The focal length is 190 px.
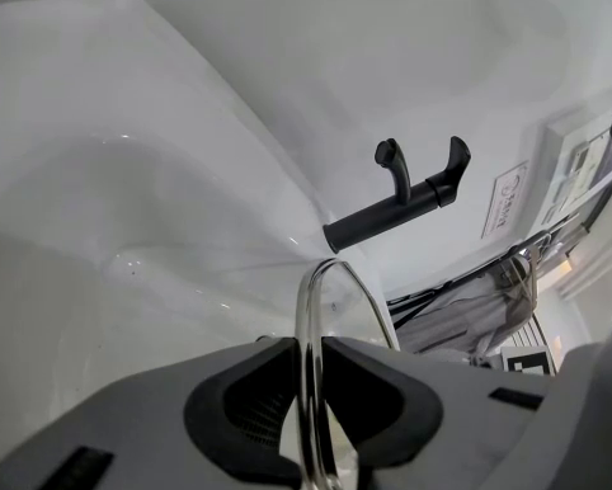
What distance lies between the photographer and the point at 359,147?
0.26 meters

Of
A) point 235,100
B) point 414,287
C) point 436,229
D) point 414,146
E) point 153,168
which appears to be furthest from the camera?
point 414,287

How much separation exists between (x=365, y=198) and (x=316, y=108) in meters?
0.17

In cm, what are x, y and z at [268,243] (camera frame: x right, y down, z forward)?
(-3.6, -0.2, 18.1)

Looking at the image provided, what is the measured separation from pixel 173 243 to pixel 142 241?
2.5cm

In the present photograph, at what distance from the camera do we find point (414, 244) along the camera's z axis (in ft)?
1.50

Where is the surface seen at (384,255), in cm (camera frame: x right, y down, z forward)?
(20.1, 2.8, 47.2)

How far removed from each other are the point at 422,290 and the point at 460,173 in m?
0.63

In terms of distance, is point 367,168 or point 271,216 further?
point 367,168

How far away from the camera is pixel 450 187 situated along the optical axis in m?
0.20

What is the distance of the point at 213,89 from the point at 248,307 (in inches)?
9.21

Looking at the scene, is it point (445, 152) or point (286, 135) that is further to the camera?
point (445, 152)

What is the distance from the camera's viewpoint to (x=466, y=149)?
0.470 ft

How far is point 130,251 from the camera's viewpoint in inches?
4.86

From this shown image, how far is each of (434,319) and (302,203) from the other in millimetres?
891

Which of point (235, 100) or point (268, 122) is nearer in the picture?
point (235, 100)

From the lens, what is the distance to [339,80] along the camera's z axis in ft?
0.61

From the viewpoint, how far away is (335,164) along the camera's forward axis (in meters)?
0.27

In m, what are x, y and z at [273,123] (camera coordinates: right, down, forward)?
(-0.041, -0.155, 0.217)

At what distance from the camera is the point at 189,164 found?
10.6 centimetres

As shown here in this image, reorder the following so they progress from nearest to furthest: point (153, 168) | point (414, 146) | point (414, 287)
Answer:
point (153, 168) < point (414, 146) < point (414, 287)

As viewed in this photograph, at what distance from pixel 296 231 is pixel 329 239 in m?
0.07

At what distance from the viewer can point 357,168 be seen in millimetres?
282
